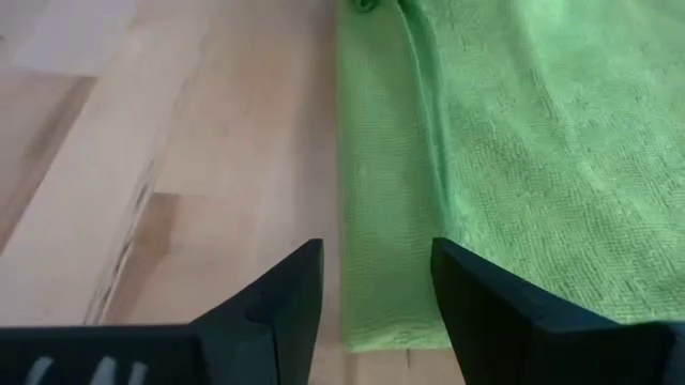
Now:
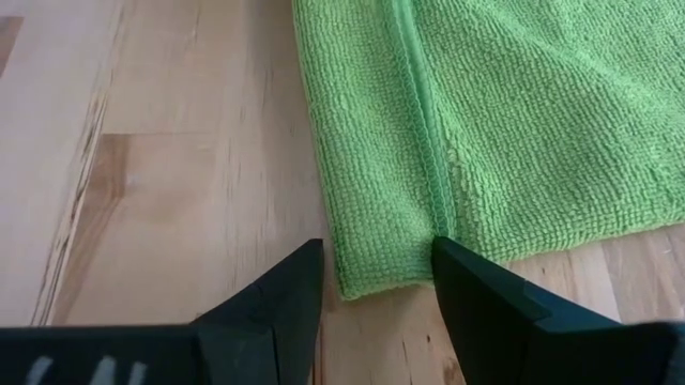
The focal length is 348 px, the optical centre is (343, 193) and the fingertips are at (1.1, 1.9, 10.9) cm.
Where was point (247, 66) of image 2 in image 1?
[290, 147]
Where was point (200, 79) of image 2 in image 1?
[247, 153]
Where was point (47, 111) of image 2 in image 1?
[107, 164]
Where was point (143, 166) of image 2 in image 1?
[188, 227]
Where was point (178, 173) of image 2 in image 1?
[219, 238]
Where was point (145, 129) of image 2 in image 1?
[192, 193]
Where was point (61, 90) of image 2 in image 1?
[122, 146]
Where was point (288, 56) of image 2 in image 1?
[326, 142]
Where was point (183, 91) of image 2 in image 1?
[230, 161]
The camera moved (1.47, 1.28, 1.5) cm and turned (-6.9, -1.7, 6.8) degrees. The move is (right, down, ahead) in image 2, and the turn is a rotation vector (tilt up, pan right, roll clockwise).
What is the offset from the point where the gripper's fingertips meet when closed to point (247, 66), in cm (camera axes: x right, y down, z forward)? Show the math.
Same point in image 1: (290, 147)
Lens distortion: small
With the camera's turn undone = (290, 147) rotated by (6.9, 1.7, -6.8) degrees = (292, 110)
Disparity in x = 292 - 247 = 45 px
Pixels from centre = 292 - 343 = -51 px
Depth = (focal length * move right - pixels from centre * move ahead) / disparity = (348 * 1.47 - (-51) * 1.5) / 45 = (511.56 - (-76.5)) / 45 = 588.06 / 45 = 13.1 cm
Right of the camera = (x - centre x) * depth / focal length = (247 - 343) * 13.1 / 348 = -3.6 cm
Down from the camera = (y - centre y) * depth / focal length = (66 - 193) * 13.1 / 348 = -4.8 cm
From the fingertips = (right, down, depth) - fingertips = (-3.6, -4.8, 13.1) - (1.1, 1.9, 10.9) = (-4.7, -6.7, 2.2) cm
Between the fingers? no
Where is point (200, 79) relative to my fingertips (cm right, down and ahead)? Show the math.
Same point in image 1: (247, 153)
Lens distortion: small
With the camera's turn undone = (247, 153) rotated by (6.9, 1.7, -6.8) degrees = (250, 122)
Disparity in x = 250 - 200 = 50 px
Pixels from centre = 250 - 343 = -93 px
Depth = (focal length * move right - pixels from centre * move ahead) / disparity = (348 * 1.47 - (-93) * 1.5) / 50 = (511.56 - (-139.5)) / 50 = 651.06 / 50 = 13.0 cm
Right of the camera = (x - centre x) * depth / focal length = (200 - 343) * 13.0 / 348 = -5.3 cm
Down from the camera = (y - centre y) * depth / focal length = (79 - 193) * 13.0 / 348 = -4.3 cm
From the fingertips = (right, down, depth) - fingertips = (-5.3, -4.3, 13.0) - (1.1, 1.9, 10.9) = (-6.4, -6.2, 2.1) cm
Between the fingers? no
